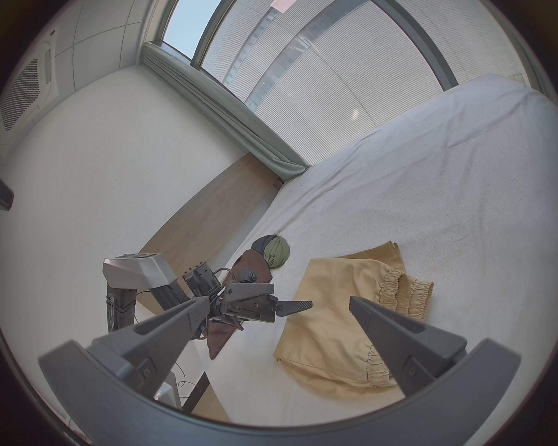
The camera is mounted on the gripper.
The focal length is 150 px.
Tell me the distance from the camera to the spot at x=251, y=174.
51.9 inches
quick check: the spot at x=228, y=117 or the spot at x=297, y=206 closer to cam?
the spot at x=297, y=206
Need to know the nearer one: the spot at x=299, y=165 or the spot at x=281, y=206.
the spot at x=281, y=206
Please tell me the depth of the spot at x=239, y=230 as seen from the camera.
43.8 inches
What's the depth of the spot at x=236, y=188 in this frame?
46.9 inches
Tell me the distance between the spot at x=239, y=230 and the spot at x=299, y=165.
29.9 inches
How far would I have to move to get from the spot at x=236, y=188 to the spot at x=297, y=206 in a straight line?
25.1 inches
